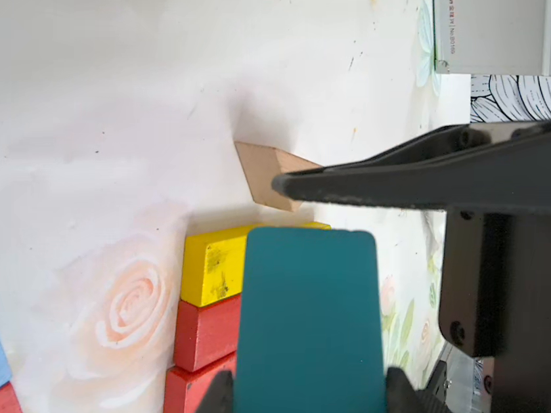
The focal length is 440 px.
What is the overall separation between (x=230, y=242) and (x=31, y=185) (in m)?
0.097

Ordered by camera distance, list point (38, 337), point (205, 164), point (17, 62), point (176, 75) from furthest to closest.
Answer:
point (205, 164) > point (176, 75) > point (38, 337) > point (17, 62)

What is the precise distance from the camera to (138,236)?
0.683 feet

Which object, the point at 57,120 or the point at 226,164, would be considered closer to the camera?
the point at 57,120

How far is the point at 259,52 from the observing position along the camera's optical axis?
24.8 cm

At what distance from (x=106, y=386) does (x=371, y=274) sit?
0.500 ft

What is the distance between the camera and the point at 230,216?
10.02 inches

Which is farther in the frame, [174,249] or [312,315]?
[174,249]

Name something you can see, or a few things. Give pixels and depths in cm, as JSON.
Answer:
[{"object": "held teal triangle", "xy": [308, 311], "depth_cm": 10.4}]

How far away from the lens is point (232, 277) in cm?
24.2

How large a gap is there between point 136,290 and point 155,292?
0.011 m

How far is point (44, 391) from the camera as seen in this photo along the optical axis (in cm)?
18.8

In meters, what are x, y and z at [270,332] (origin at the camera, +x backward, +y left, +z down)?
(-0.103, 0.001, 0.025)

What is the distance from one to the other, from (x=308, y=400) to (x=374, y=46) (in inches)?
12.43

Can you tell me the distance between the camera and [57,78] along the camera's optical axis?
166 millimetres

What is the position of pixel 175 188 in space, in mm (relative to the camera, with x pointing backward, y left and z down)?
(-219, 48, -9)

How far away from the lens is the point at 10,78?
0.507 ft

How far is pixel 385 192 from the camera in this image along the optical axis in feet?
0.340
